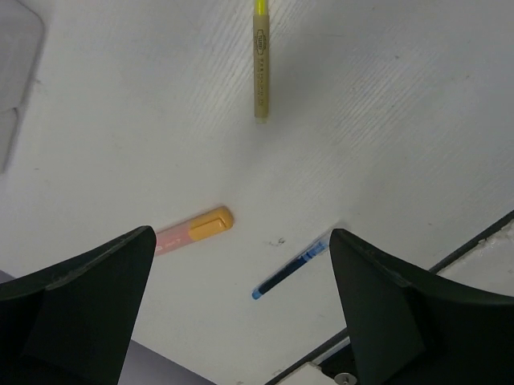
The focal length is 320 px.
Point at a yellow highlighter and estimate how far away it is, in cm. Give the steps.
Position in the image: (214, 222)
Edges: (188, 221), (196, 241)
Span in pixels = sqrt((196 - 188)**2 + (241 - 221)**2) = 22 px
True span ~ 2.3 cm
Depth = focal length * true span / span in pixels = 320 * 2.3 / 22 = 33.5 cm
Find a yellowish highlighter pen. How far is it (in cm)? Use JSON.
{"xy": [261, 18], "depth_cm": 23.8}
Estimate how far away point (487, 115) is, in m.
0.246
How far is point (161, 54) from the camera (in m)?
0.263
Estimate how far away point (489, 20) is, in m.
0.217
